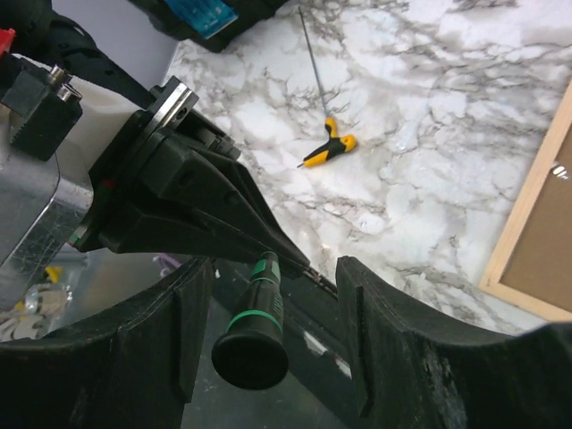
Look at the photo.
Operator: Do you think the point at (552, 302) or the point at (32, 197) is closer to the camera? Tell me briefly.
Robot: The point at (32, 197), by the look of it.
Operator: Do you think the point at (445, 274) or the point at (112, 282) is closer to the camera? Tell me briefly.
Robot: The point at (445, 274), by the look of it.
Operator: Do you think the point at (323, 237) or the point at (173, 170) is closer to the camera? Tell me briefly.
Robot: The point at (173, 170), by the look of it.
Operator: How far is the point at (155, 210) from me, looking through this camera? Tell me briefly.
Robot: It's roughly 0.144 m from the lens.
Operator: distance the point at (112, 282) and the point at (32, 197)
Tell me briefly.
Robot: It's about 0.732 m.
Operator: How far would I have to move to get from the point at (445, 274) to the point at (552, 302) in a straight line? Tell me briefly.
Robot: 0.098 m or so.
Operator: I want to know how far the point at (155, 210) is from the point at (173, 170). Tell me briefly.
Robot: I'd say 0.022 m.
